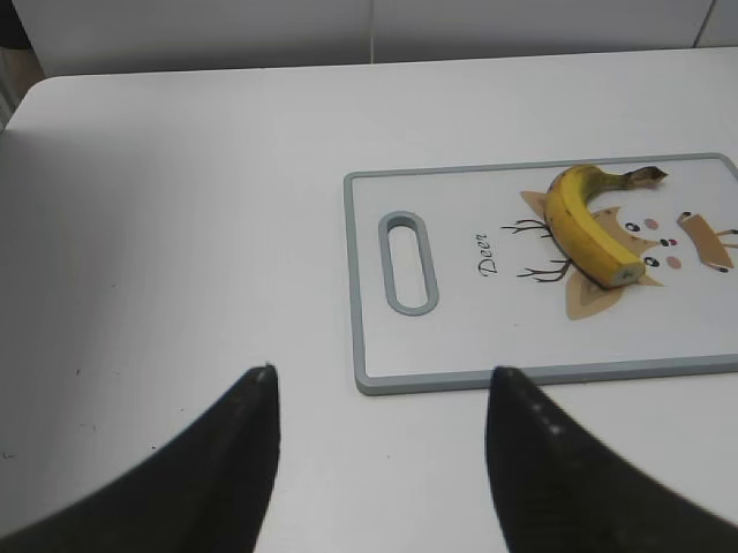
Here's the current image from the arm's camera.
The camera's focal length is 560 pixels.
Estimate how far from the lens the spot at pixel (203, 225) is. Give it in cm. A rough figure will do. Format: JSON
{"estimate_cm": 50}

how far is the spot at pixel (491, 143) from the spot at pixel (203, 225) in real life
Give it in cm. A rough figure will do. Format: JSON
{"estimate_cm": 29}

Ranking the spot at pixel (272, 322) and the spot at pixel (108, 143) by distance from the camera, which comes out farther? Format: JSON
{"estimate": "spot at pixel (108, 143)"}

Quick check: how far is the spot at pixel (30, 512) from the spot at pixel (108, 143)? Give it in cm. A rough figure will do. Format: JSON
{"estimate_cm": 37}

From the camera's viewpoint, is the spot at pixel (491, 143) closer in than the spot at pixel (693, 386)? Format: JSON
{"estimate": false}

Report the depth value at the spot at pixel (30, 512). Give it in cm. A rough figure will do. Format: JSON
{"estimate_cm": 34}

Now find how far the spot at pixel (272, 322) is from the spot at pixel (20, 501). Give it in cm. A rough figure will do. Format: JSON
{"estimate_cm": 19}

